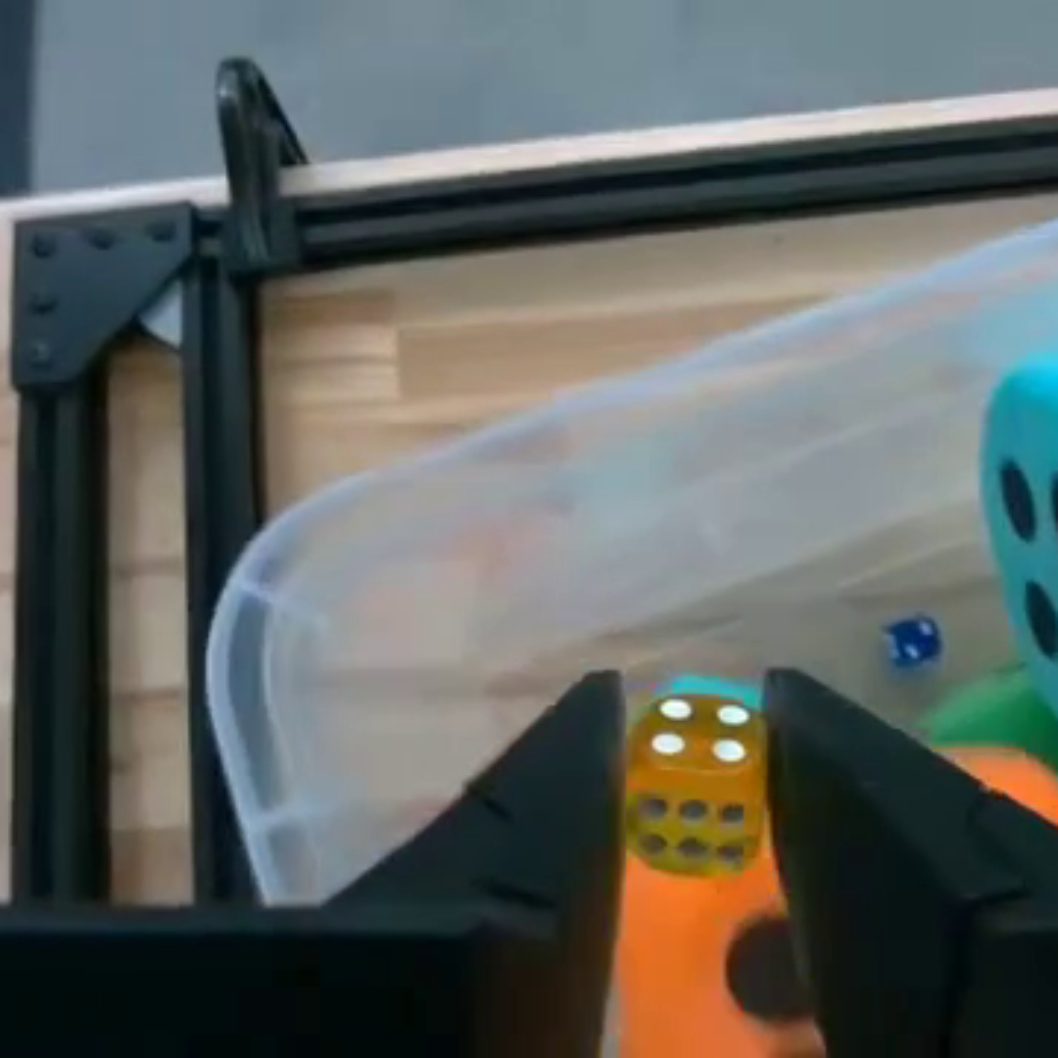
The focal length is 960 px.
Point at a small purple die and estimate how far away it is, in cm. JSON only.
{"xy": [912, 636], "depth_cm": 30.1}
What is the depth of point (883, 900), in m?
0.069
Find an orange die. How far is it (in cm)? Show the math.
Pixel: (697, 736)
Edges: (696, 695), (696, 874)
Apparent size = 874 - 695 = 179 px
Physical size ≈ 1.8 cm
Distance = focal length * physical size / apparent size = 960 * 1.8 / 179 = 9.7 cm
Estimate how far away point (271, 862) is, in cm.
16.3
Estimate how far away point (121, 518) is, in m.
0.320
